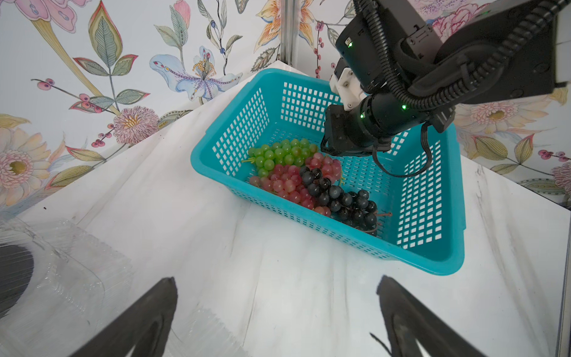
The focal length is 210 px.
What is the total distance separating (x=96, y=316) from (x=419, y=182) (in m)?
0.50

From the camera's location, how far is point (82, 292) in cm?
28.5

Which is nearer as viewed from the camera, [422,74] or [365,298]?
[422,74]

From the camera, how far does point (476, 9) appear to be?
1.171ft

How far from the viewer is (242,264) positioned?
315mm

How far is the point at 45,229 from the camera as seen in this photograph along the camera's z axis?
1.075 ft

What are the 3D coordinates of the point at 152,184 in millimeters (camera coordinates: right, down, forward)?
(-250, 9, 382)

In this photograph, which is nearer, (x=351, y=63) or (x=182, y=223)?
(x=351, y=63)

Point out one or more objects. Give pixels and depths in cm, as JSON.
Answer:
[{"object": "teal basket", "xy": [434, 261], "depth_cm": 24.1}, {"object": "red grapes", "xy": [286, 184], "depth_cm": 33.5}]

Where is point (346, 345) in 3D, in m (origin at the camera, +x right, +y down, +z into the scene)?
(0.076, 0.195, 0.269)

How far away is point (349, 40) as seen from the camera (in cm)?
20.2

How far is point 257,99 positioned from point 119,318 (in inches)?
15.02

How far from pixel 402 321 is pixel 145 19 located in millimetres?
492

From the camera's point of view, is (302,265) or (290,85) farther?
(290,85)

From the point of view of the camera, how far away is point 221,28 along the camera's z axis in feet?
1.50

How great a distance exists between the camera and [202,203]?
366mm

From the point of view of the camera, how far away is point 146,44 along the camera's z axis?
0.36 meters

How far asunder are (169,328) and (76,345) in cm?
29.8
